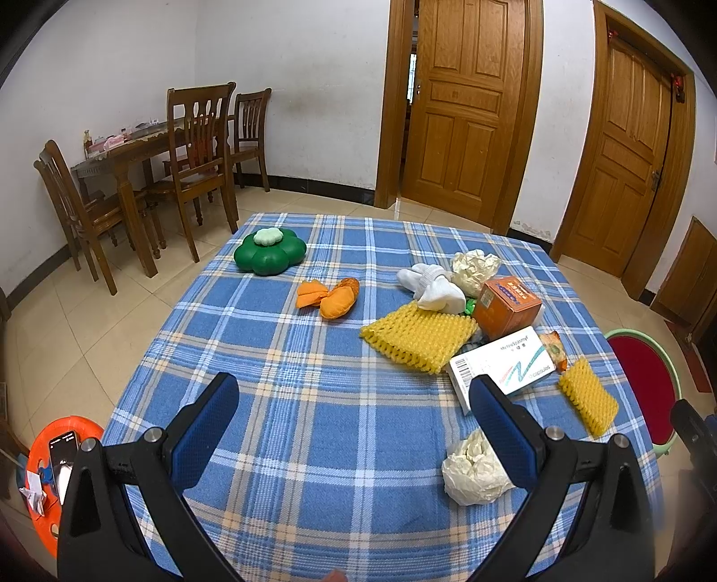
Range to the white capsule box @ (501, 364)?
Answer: About 20.2 cm.
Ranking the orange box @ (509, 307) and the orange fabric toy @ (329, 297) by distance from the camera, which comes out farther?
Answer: The orange fabric toy.
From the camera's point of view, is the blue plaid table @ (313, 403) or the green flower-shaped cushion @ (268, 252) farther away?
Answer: The green flower-shaped cushion.
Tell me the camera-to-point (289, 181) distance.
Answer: About 215.1 cm.
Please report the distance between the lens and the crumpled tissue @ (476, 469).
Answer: About 13.2 cm.
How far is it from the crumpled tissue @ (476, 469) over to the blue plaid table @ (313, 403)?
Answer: About 13.2 cm.
